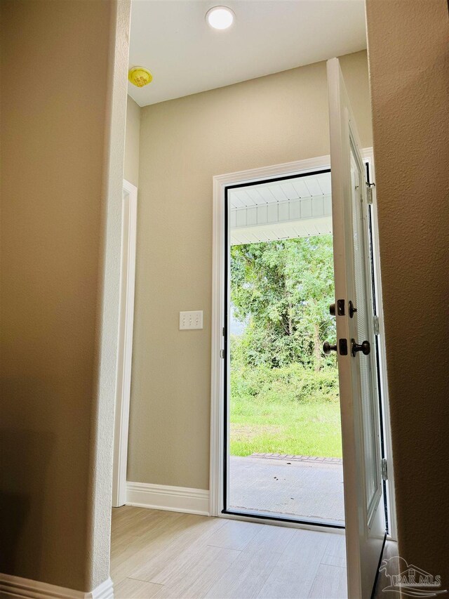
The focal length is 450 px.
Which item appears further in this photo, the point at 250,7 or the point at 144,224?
the point at 144,224

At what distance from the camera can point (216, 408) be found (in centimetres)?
255

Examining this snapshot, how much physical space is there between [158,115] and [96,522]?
2.58 m

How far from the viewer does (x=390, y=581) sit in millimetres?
1674

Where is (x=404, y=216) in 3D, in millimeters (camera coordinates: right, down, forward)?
(477, -219, 1182)

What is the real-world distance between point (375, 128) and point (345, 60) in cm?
165

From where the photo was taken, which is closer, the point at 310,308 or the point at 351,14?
the point at 351,14

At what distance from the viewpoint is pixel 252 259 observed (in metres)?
7.48

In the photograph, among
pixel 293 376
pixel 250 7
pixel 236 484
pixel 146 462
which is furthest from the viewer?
pixel 293 376

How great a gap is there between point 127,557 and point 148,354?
119cm

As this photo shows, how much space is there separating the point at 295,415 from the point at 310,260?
2469 mm

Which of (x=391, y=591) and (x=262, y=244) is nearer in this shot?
(x=391, y=591)

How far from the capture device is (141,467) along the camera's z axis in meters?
2.70

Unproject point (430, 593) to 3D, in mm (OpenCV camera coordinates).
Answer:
(464, 661, 1006)

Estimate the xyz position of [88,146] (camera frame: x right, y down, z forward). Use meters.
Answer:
(-0.50, -0.56, 1.65)

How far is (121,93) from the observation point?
5.59 feet

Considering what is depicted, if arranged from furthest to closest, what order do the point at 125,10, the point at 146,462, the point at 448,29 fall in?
the point at 146,462 → the point at 125,10 → the point at 448,29

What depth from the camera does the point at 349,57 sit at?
8.51 feet

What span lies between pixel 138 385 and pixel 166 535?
35.8 inches

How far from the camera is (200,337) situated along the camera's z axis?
2680 mm

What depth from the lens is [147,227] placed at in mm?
2955

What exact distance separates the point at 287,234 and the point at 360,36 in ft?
10.2

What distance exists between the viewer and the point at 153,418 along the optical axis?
2723 mm
